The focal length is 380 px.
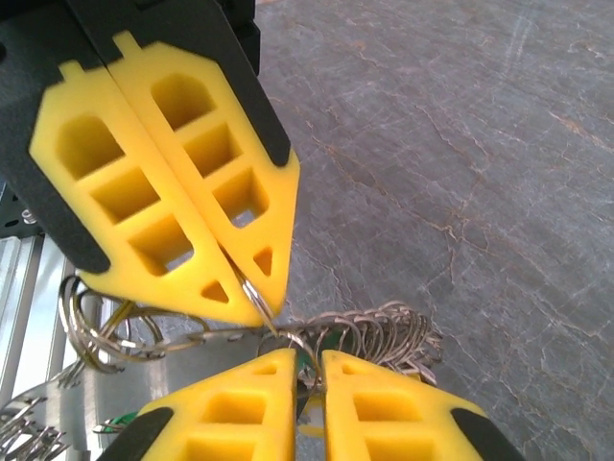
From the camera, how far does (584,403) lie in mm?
197

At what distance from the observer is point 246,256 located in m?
0.084

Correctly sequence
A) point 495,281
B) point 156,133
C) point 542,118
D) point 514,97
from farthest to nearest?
1. point 514,97
2. point 542,118
3. point 495,281
4. point 156,133

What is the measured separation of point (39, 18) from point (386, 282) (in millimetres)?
221

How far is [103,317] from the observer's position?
261mm

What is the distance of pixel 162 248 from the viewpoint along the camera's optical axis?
0.088 m

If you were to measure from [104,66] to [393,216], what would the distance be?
23.5 centimetres

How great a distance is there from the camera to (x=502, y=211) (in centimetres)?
27.6

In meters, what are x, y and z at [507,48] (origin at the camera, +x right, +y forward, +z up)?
(0.213, 0.404, 0.194)

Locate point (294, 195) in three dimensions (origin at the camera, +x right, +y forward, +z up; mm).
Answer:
(-4, 89, 8)

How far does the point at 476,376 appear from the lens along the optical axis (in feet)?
0.691

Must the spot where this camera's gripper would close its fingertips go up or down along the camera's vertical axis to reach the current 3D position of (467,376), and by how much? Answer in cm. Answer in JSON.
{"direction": "down", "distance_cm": 4.9}

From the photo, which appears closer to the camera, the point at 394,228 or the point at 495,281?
the point at 495,281

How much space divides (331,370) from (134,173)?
5.7 centimetres

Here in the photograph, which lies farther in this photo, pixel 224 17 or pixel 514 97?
pixel 514 97

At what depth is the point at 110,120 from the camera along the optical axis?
7.3cm

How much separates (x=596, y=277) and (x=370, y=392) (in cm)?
24.0

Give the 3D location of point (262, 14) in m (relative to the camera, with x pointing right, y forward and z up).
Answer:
(-0.066, 0.510, 0.291)

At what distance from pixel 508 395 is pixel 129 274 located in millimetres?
210

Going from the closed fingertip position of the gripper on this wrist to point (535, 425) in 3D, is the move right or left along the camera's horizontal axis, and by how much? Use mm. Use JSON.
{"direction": "right", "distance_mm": 117}

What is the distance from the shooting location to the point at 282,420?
0.062m

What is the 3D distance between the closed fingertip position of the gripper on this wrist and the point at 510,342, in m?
0.176

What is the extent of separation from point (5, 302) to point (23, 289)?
1.3cm

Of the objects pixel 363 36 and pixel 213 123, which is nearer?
pixel 213 123

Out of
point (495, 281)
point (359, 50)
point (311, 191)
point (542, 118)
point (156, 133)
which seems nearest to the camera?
point (156, 133)

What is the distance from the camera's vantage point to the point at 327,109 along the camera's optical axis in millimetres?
369

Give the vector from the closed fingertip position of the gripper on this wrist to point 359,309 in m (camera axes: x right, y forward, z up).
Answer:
(0.031, 0.148, -0.018)
